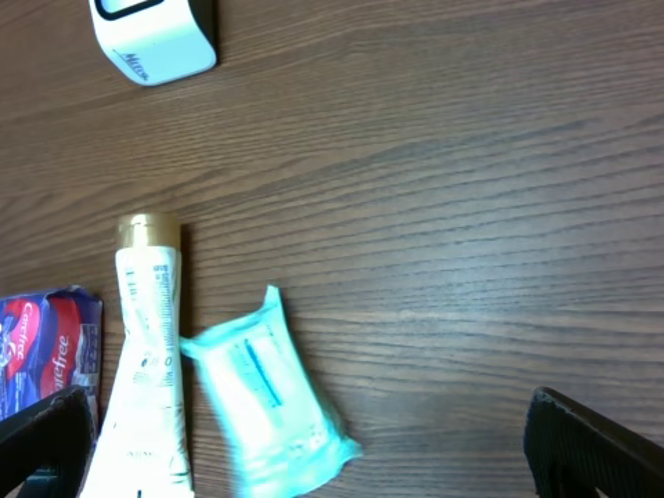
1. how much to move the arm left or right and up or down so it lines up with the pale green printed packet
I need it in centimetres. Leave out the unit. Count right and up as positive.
(-0.9, -16.2)
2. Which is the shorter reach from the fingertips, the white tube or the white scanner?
white tube
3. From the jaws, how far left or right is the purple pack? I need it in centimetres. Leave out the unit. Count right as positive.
-21.0
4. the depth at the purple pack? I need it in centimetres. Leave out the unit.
32.8
